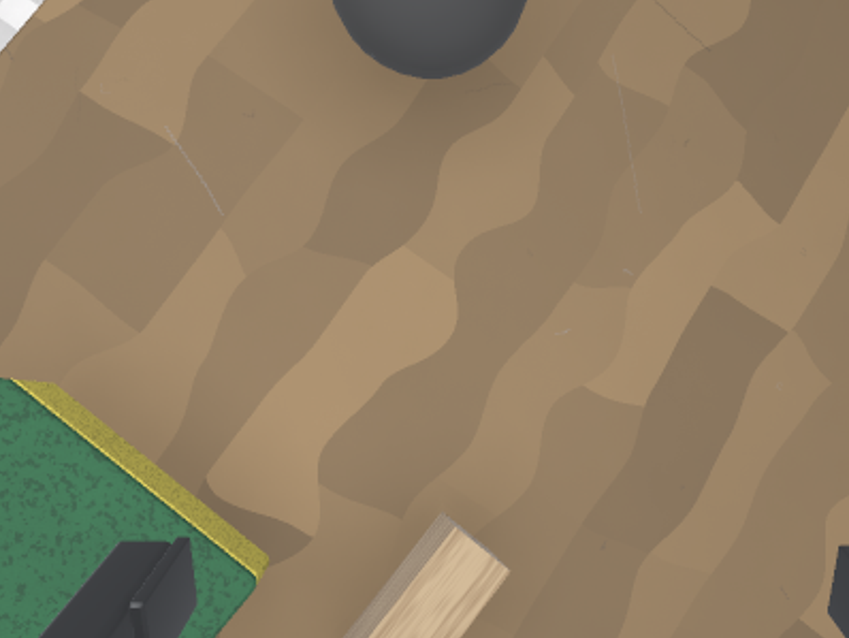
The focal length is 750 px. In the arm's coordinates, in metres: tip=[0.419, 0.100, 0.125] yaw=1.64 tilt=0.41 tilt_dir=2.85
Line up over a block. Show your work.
Block: pixel (417, 619)
Spot straight below the gripper: (429, 488)
Offset right in the image ≈ -0.006 m
Offset up in the image ≈ -0.036 m
Image right, in the arm's axes = (cos(yaw), sin(yaw)) = (cos(1.64), sin(1.64)) = (-0.069, 0.998)
Image up, in the arm's axes = (-sin(yaw), cos(yaw)) = (-0.998, -0.069)
Move = offset right × image right + offset up × image up = -0.006 × (-0.069, 0.998) + (-0.036) × (-0.998, -0.069) = (0.036, -0.004) m
New position = tip + move = (0.419, 0.100) + (0.036, -0.004) = (0.455, 0.096) m
Distance to move = √(0.036² + (-0.004)²) = 0.036 m
Lined up before moving (within 0.02 m)? 0.036 ≥ 0.02, so no
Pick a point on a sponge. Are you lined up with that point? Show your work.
Sponge: pixel (41, 534)
Spot straight below the gripper: (429, 488)
Offset right in the image ≈ -0.111 m
Offset up in the image ≈ -0.008 m
Image right, in the arm's axes = (cos(yaw), sin(yaw)) = (cos(1.64), sin(1.64)) = (-0.069, 0.998)
Image up, in the arm's axes = (-sin(yaw), cos(yaw)) = (-0.998, -0.069)
Move = offset right × image right + offset up × image up = -0.111 × (-0.069, 0.998) + (-0.008) × (-0.998, -0.069) = (0.016, -0.110) m
New position = tip + move = (0.419, 0.100) + (0.016, -0.110) = (0.435, -0.010) m
Distance to move = √(0.016² + (-0.110)²) = 0.111 m
Lined up (within 0.02 m)? 0.111 ≥ 0.02, so no
